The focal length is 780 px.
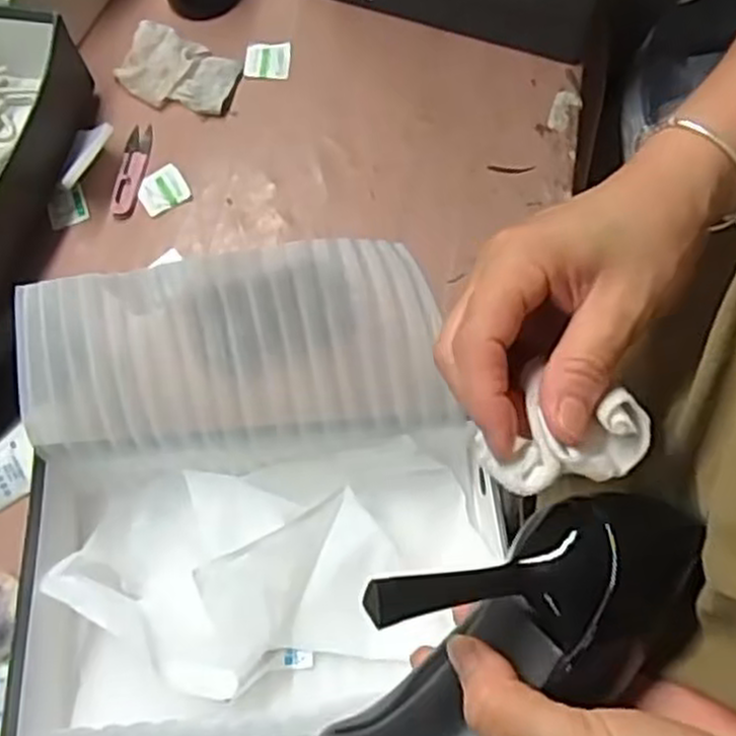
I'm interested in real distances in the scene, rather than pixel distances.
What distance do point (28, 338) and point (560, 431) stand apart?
13.87 inches

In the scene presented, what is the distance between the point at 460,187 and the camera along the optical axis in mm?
674

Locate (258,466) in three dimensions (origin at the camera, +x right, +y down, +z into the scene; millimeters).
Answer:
(-78, 67, 559)

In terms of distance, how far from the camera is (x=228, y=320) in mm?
481

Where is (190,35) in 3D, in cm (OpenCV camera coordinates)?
(-17.7, -33.0, 72.9)

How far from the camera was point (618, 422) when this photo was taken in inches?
11.26

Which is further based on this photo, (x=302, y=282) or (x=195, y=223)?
(x=195, y=223)

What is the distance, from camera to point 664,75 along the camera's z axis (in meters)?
0.865

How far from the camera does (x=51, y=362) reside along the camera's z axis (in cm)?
49.1

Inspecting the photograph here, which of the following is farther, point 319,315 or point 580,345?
point 319,315

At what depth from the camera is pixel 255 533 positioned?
1.762 feet

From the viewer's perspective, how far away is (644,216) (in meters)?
0.293

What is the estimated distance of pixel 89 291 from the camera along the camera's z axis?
47.4 cm

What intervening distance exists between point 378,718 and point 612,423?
144 mm

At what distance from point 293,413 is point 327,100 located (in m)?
0.348

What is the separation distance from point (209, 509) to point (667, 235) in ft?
1.180

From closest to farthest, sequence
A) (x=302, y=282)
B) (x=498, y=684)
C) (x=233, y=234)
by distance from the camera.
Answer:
1. (x=498, y=684)
2. (x=302, y=282)
3. (x=233, y=234)

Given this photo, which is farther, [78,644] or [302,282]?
[78,644]

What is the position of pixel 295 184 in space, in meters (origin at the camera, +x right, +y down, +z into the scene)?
(-0.066, -0.167, 0.685)

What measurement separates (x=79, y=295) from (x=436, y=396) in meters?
0.234

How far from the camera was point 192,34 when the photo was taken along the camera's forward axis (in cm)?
73.2

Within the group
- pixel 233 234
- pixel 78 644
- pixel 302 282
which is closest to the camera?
pixel 302 282

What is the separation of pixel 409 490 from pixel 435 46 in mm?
429
